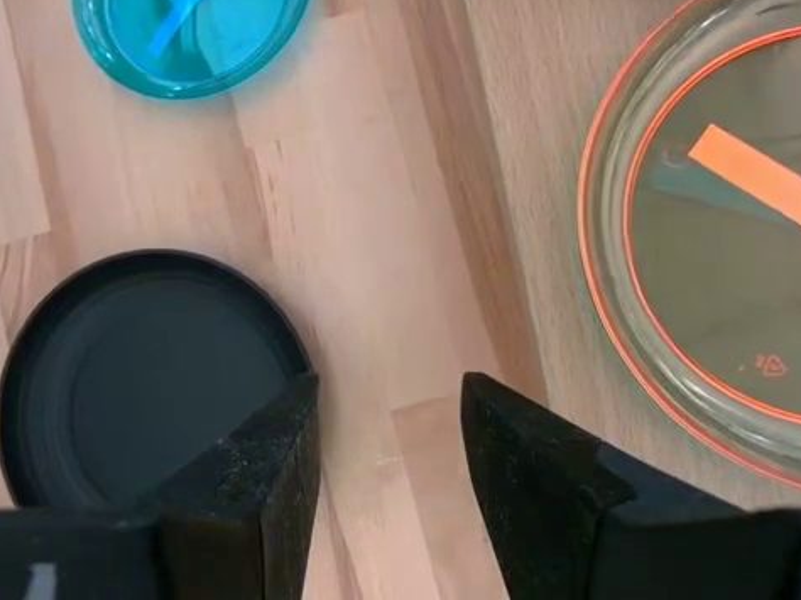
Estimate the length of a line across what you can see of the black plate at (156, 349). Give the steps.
Physical span: about 19.0 cm
Opposite edges: (1, 464), (249, 282)
Span in pixels = sqrt((249 - 1)^2 + (464 - 282)^2) = 308 px
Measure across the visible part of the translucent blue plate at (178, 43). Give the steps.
Physical span: about 12.8 cm
Opposite edges: (85, 44), (284, 44)
Span in pixels = 284 - 85 = 199 px
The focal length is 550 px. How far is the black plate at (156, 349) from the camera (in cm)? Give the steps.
Distance from the camera = focal length * physical span / span in pixels = 550 * 19.0 / 308 = 33.9 cm
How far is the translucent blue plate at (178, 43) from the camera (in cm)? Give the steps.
Distance from the camera = focal length * physical span / span in pixels = 550 * 12.8 / 199 = 35.4 cm
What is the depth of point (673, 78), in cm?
16.3
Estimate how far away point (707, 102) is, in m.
0.166
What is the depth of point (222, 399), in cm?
32.9
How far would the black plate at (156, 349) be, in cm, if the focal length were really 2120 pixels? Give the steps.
Distance from the camera = focal length * physical span / span in pixels = 2120 * 19.0 / 308 = 130.8 cm
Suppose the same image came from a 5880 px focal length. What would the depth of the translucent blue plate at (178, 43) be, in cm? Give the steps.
Distance from the camera = focal length * physical span / span in pixels = 5880 * 12.8 / 199 = 378.2 cm
